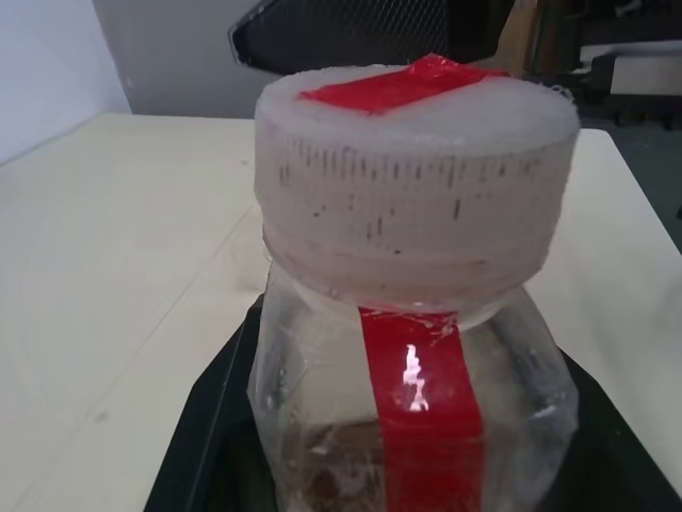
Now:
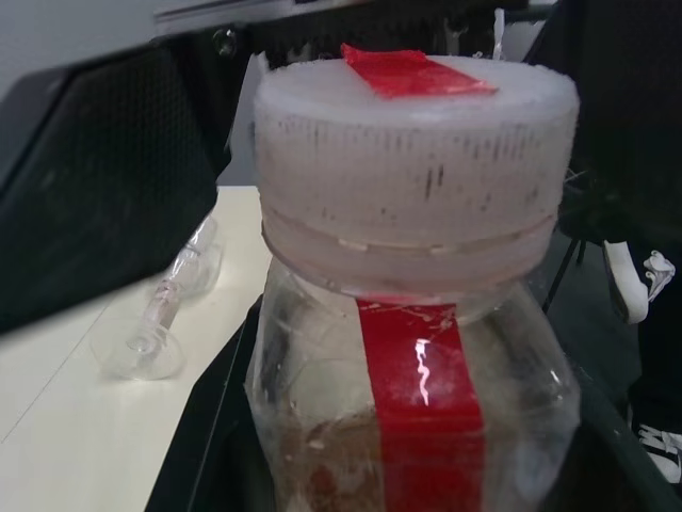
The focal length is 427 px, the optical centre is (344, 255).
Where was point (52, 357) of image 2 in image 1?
[188, 262]
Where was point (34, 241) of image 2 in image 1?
out of view
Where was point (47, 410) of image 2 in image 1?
[185, 305]
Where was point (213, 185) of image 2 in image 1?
moved
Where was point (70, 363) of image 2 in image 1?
[204, 268]
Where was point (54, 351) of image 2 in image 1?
[190, 257]
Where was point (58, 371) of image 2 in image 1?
[193, 274]
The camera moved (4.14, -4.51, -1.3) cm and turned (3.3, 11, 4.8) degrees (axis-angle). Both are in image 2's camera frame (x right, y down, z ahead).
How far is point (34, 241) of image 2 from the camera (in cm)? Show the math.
Same point in image 1: out of view, so can't triangulate
Depth by eye ≈ 4.7 cm
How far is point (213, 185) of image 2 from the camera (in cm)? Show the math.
Same point in image 1: it moved, so can't triangulate
Depth by eye ≈ 6.9 cm
